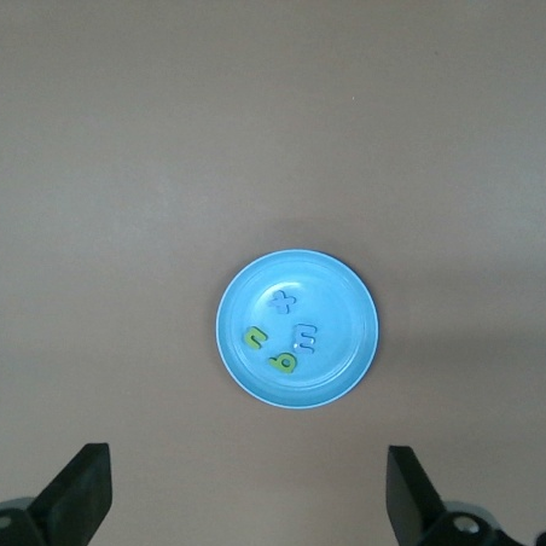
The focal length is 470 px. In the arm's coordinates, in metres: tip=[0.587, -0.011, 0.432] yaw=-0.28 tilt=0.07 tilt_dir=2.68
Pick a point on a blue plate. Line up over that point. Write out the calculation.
Blue plate: at (296, 331)
Spot straight below the gripper: (292, 317)
Gap right in the picture ≈ 0.005 m
Gap up in the picture ≈ -0.017 m
Picture right, in the arm's axes = (cos(yaw), sin(yaw)) = (cos(-0.28), sin(-0.28)) = (0.961, -0.276)
Picture up, in the arm's axes = (-sin(yaw), cos(yaw)) = (0.276, 0.961)
Move = gap right * picture right + gap up * picture up = 0.005 * (0.961, -0.276) + (-0.017) * (0.276, 0.961) = (0.000, -0.018) m
Goal = tip + move = (0.587, -0.011) + (0.000, -0.018) = (0.587, -0.029) m
Distance to move = sqrt(0.000^2 + (-0.018)^2) = 0.018 m
Lined up before moving (within 0.02 m)? 0.018 < 0.02, so yes
